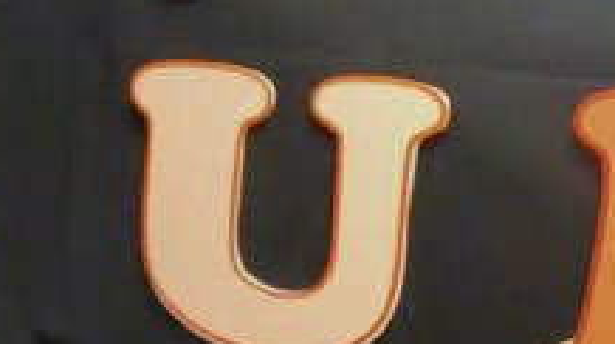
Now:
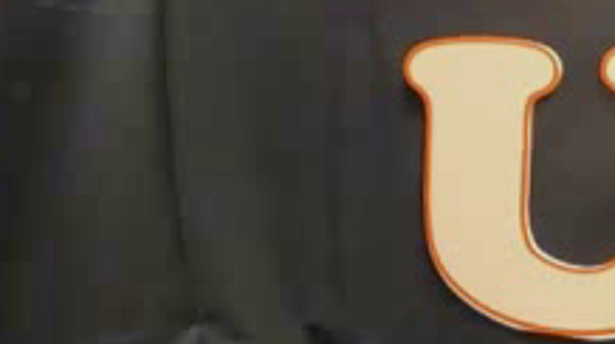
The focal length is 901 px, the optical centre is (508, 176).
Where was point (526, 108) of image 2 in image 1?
[239, 134]
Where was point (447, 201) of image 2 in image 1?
[161, 220]
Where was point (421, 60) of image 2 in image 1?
[146, 81]
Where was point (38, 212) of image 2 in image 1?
out of view
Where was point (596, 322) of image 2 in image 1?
out of view
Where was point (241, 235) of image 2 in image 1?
out of view
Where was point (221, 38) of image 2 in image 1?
out of view
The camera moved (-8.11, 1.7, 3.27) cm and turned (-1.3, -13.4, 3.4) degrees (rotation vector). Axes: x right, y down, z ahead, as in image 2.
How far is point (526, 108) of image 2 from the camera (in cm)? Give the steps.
Match in image 1: (239, 134)
Lens distortion: too large to triangulate
Depth ≈ 89.3 cm
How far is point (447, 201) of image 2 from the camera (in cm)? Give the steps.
Match in image 1: (161, 220)
Lens distortion: too large to triangulate
Depth ≈ 93.1 cm
